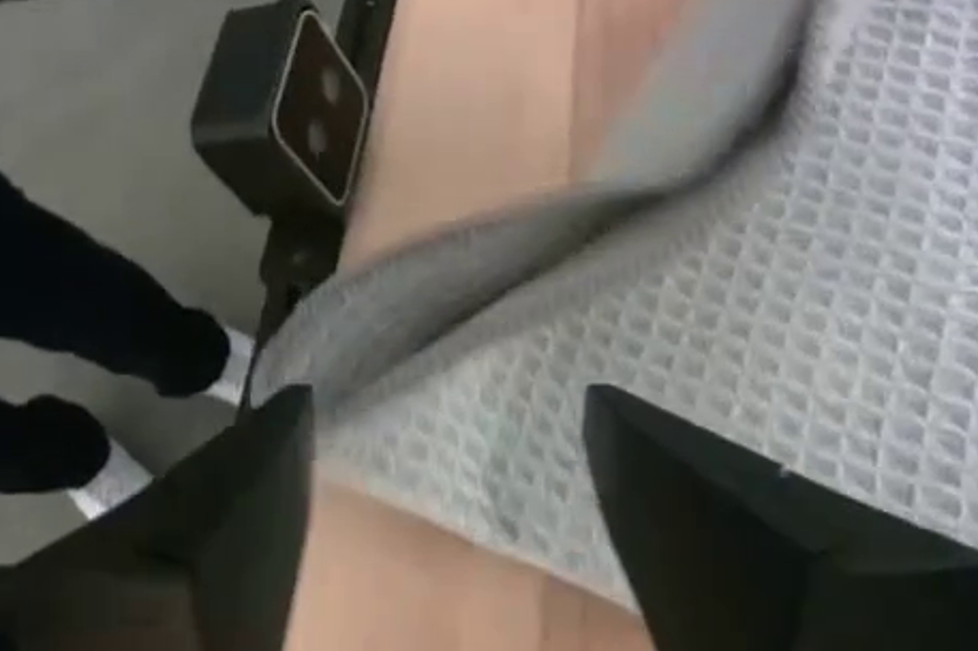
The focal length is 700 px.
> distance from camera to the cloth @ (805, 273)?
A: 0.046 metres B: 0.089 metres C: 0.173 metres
C
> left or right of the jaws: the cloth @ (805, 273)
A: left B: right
B
